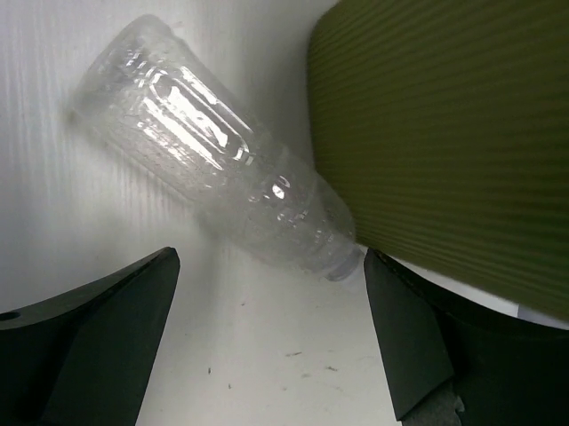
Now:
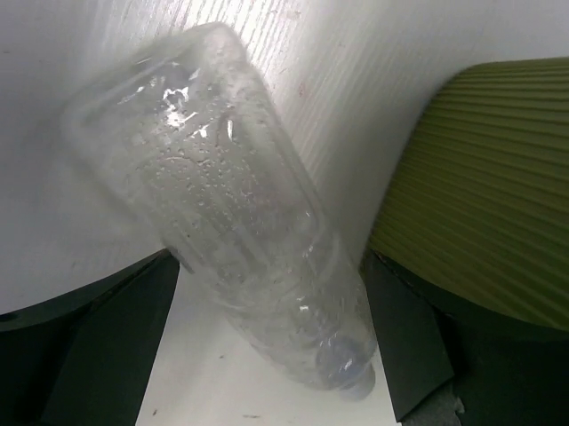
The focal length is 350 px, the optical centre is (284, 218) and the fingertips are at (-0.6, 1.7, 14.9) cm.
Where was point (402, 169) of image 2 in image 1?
[314, 110]
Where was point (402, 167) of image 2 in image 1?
[313, 108]
